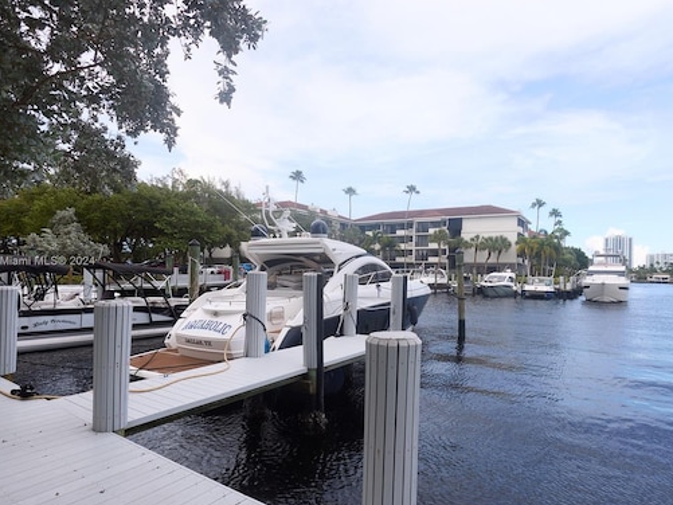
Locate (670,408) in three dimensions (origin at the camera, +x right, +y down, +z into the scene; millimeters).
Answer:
(6452, 3022, 8537)

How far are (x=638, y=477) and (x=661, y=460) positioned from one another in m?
0.86

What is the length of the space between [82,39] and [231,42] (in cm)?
101

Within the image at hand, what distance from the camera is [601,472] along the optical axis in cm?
586

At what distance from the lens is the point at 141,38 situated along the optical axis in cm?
312

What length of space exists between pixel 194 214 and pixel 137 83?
1302 inches

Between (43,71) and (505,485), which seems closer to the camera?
(43,71)

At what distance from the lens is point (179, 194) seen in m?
37.6

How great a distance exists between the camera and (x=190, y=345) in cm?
800

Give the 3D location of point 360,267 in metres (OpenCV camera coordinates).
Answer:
(0.59, 0.38, 10.99)

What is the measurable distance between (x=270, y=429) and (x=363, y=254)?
537 cm

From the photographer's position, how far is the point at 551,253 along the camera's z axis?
217 feet

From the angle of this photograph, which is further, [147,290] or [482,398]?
[147,290]

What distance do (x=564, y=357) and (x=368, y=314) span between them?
7223 millimetres

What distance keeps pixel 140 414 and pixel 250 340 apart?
2.78 m

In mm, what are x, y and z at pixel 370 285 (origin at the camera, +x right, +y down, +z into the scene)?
(855, 838, 11484)

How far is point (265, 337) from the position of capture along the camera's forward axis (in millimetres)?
7560

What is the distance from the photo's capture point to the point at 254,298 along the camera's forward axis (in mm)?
7199

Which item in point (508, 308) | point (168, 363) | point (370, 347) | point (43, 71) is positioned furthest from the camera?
point (508, 308)

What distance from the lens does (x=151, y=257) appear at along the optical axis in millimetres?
37333

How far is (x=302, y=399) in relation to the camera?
24.5ft

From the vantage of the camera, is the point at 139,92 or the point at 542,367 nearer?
the point at 139,92

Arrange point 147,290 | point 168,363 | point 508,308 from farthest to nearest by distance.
point 508,308
point 147,290
point 168,363
